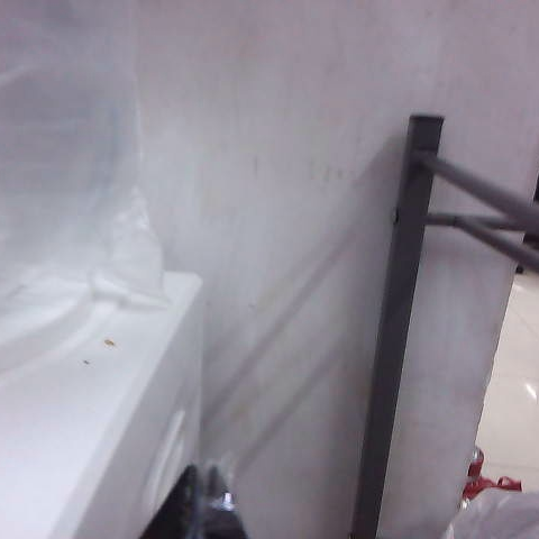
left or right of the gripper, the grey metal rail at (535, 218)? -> Right, that's it.
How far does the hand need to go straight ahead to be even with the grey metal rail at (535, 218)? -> The grey metal rail at (535, 218): 4.2 in.
